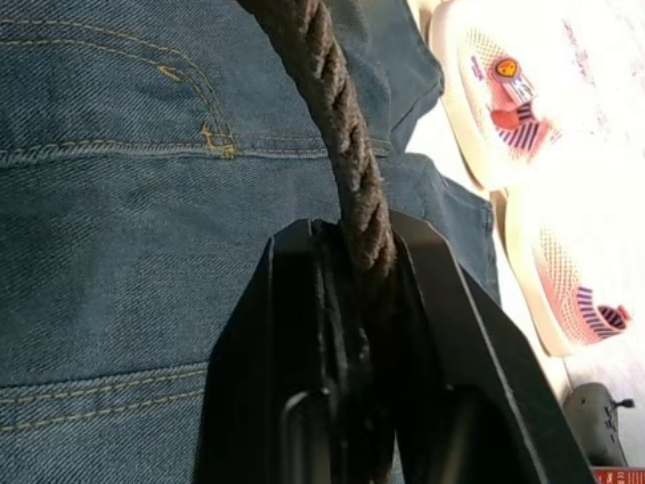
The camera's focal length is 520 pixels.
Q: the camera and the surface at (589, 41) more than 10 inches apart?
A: yes
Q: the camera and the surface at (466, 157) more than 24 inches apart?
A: no
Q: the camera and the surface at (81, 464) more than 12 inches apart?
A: no
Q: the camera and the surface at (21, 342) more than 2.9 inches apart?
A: yes
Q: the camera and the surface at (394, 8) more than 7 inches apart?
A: yes
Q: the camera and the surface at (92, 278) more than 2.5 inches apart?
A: yes
